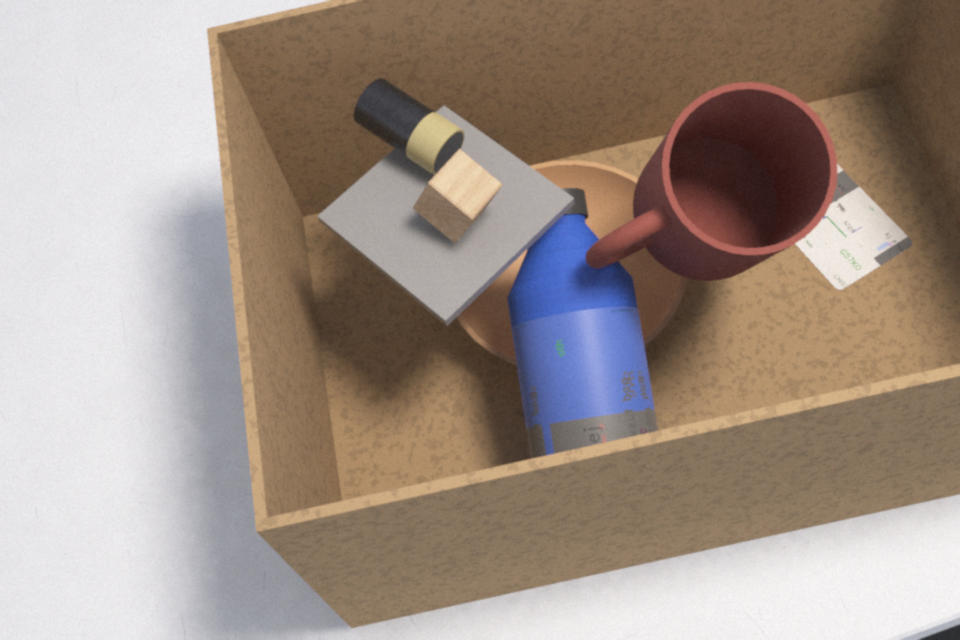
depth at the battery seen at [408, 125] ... 55 cm
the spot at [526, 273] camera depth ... 55 cm
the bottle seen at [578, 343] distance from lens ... 53 cm
